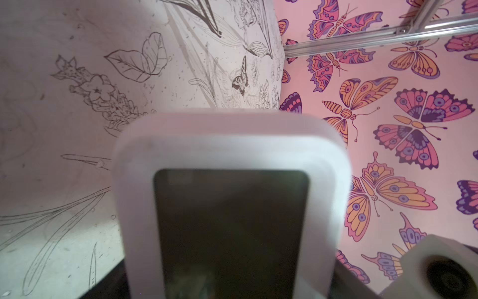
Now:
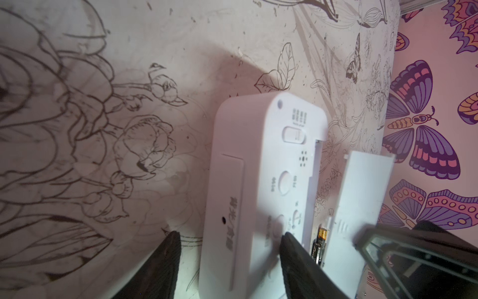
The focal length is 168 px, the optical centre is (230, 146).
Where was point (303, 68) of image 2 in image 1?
[178, 62]
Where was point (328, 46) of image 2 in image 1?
[210, 53]
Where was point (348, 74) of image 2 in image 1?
[234, 85]
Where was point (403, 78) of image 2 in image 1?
[287, 103]
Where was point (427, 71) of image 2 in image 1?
[299, 100]
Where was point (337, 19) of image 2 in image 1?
[220, 35]
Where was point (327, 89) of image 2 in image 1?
[210, 90]
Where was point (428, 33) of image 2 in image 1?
[299, 74]
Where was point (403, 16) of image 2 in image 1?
[287, 59]
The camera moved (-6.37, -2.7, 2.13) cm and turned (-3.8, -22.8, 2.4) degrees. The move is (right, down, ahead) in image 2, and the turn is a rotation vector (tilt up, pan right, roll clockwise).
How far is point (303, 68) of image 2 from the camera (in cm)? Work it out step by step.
Match in image 1: (178, 62)
Lens distortion: small, but non-square pixels can throw off triangulation
Estimated depth ≈ 18.2 cm
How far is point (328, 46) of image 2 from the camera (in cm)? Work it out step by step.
Match in image 1: (210, 53)
Lens distortion: small, but non-square pixels can throw off triangulation
Estimated depth ≈ 21.6 cm
